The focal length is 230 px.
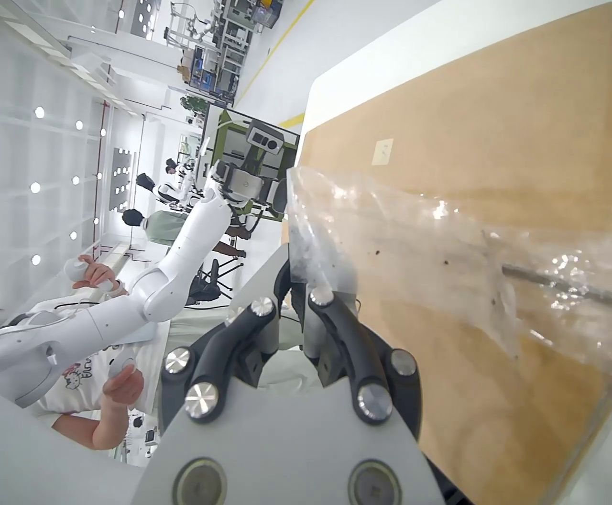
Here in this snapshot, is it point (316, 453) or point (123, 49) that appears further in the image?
point (123, 49)

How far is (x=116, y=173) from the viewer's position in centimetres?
532.8

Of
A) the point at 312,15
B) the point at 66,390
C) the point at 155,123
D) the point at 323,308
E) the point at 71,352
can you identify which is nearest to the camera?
the point at 323,308

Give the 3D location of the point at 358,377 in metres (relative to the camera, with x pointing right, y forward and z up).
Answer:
(0.017, 0.061, -0.037)

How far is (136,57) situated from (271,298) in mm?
6128

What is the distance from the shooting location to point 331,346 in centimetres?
7.8

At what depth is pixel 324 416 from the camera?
55 millimetres

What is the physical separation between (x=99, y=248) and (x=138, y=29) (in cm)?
497.0

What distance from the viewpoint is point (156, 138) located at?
5.380 metres

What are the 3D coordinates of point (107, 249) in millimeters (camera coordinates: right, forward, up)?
(-4584, 5488, -169)

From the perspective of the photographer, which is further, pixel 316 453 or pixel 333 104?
pixel 333 104

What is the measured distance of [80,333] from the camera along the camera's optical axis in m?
0.415

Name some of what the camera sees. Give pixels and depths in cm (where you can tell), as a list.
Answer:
- box (431, 142)
- table (334, 82): 54.6 cm
- tape strip (382, 152)

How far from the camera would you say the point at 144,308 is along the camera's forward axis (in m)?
0.472

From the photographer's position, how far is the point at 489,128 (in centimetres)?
11.6

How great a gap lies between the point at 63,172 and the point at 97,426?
230.33 inches

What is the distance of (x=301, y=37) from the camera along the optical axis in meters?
2.420

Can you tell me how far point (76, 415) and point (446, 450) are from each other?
0.856 meters
